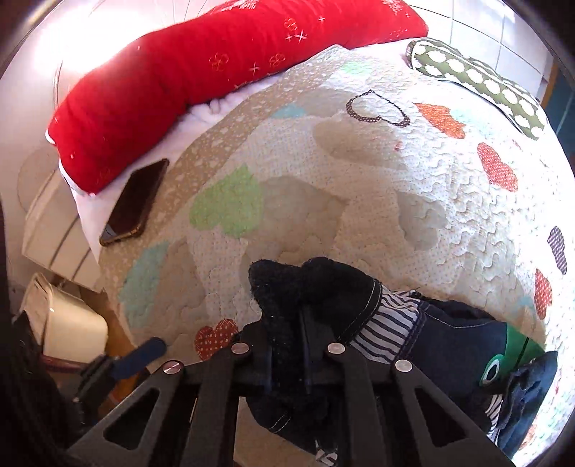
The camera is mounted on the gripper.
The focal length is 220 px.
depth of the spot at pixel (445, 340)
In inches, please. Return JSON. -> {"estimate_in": 4.6}
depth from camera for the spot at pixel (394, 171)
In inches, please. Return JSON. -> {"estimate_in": 8.2}
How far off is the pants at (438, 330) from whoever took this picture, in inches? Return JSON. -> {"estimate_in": 4.8}
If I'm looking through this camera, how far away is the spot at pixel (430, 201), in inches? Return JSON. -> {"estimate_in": 7.4}
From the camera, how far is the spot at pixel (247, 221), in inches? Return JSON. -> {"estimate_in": 8.3}
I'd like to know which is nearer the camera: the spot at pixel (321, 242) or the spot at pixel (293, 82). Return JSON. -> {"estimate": "spot at pixel (321, 242)"}
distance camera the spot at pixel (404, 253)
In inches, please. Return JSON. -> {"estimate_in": 6.7}
